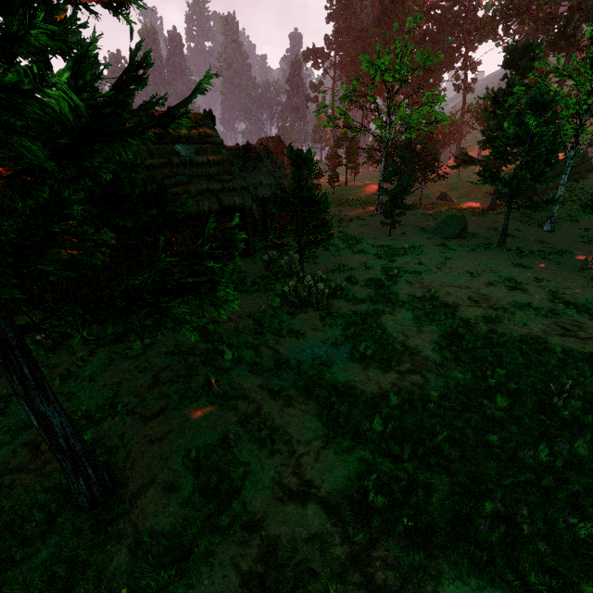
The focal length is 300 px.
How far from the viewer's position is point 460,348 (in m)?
9.32

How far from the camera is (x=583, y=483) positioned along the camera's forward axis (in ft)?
17.1

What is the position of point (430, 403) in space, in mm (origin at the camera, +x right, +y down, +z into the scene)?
(3341, 2670, 7398)

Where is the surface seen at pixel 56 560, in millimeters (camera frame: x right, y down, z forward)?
(-3393, 3719, 4184)

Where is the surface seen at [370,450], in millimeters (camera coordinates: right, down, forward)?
(1411, 2955, 5680)

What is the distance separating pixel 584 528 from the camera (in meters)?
4.01

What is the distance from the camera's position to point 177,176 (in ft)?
49.3

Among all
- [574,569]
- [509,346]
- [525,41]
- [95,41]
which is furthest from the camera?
[525,41]

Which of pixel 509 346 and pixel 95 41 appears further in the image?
pixel 509 346

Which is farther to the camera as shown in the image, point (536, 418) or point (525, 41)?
point (525, 41)

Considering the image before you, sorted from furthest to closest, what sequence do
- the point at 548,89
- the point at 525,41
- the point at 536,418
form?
1. the point at 525,41
2. the point at 548,89
3. the point at 536,418

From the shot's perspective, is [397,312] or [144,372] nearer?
[144,372]

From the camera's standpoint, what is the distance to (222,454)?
17.6 ft

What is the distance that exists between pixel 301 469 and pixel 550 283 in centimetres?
1525

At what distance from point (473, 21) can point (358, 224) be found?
160ft

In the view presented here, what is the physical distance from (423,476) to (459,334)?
634 cm

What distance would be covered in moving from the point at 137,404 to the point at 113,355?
9.54 ft

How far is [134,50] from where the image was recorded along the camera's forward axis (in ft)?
12.9

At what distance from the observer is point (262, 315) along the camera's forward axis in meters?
11.9

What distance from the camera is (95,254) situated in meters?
5.25

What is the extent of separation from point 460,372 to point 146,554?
322 inches

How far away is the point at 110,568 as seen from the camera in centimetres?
403

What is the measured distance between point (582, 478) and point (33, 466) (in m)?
10.3
